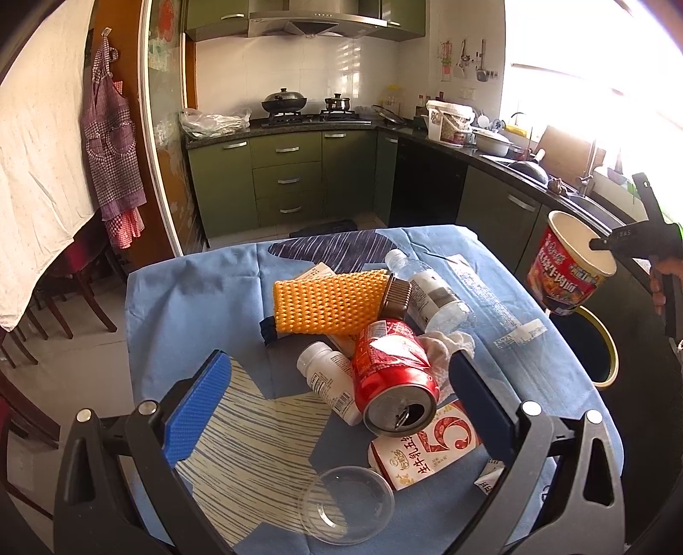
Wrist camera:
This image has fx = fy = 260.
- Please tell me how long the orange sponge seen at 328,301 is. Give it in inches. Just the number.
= 5.6
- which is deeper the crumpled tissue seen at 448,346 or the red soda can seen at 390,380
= crumpled tissue
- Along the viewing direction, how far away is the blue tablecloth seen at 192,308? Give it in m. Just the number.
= 0.342
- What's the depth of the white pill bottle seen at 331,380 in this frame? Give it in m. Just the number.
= 0.224
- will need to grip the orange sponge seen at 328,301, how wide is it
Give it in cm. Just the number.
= 7.0
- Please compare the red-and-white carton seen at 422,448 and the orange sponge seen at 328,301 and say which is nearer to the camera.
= red-and-white carton
